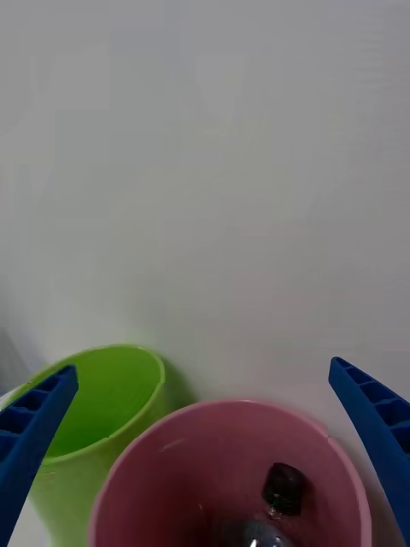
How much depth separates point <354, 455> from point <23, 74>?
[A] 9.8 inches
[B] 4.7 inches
[B]
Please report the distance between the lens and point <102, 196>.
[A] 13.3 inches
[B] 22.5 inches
[A]
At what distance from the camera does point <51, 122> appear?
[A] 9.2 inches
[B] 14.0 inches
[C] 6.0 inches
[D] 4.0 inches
[B]
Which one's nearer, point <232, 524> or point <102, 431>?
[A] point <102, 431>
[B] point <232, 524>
[B]
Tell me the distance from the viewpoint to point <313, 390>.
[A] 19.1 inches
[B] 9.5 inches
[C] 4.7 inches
[B]
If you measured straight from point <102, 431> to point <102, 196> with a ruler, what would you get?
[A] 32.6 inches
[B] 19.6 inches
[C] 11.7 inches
[C]
